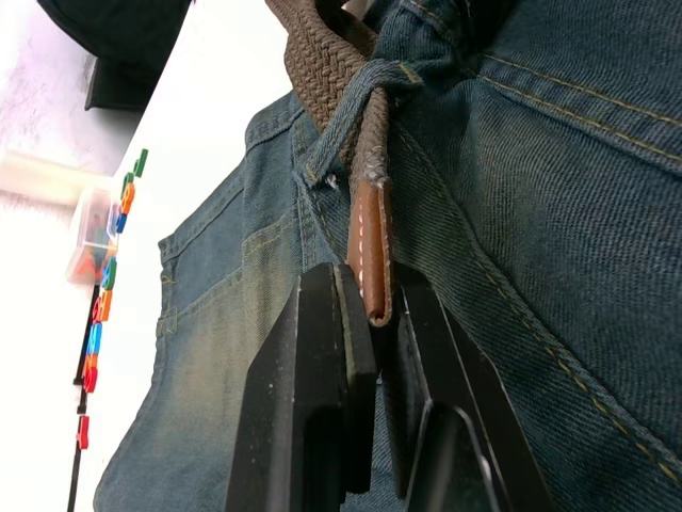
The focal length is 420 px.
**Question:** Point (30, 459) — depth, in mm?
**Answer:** 492 millimeters

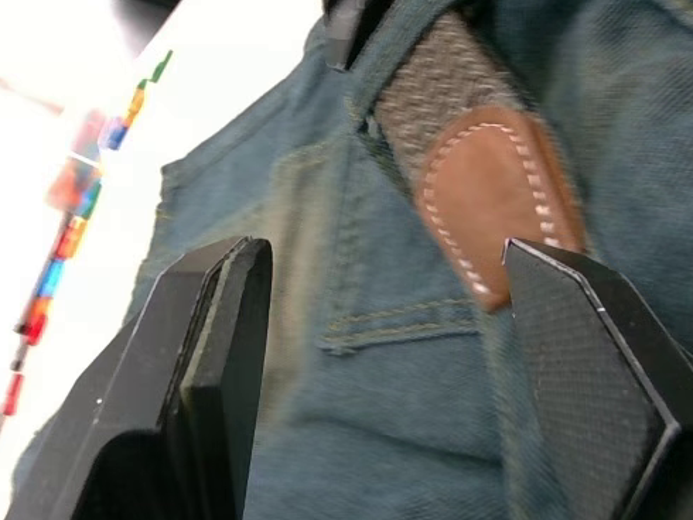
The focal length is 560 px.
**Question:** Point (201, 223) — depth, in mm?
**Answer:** 315 millimeters

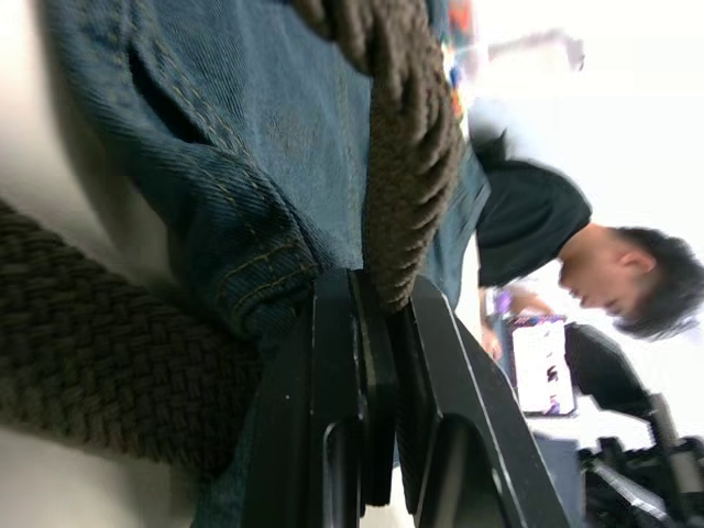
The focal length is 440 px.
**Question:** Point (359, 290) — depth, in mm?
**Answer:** 77 millimeters

